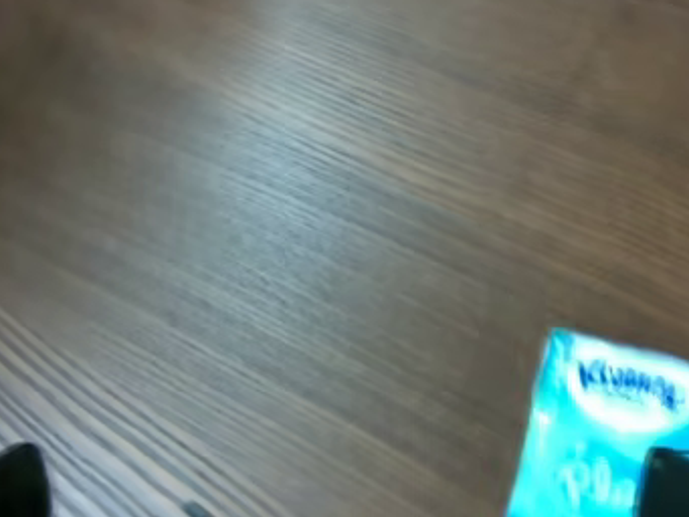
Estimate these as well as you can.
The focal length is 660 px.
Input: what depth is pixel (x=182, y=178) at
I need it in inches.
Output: 10.8 in.
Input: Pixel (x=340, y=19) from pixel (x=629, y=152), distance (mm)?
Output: 127 mm.
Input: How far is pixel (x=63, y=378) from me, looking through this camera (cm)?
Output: 26.9 cm.
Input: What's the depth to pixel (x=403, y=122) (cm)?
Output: 25.4 cm.
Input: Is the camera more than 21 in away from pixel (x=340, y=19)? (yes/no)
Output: No.
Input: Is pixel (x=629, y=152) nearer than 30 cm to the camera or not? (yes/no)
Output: Yes.
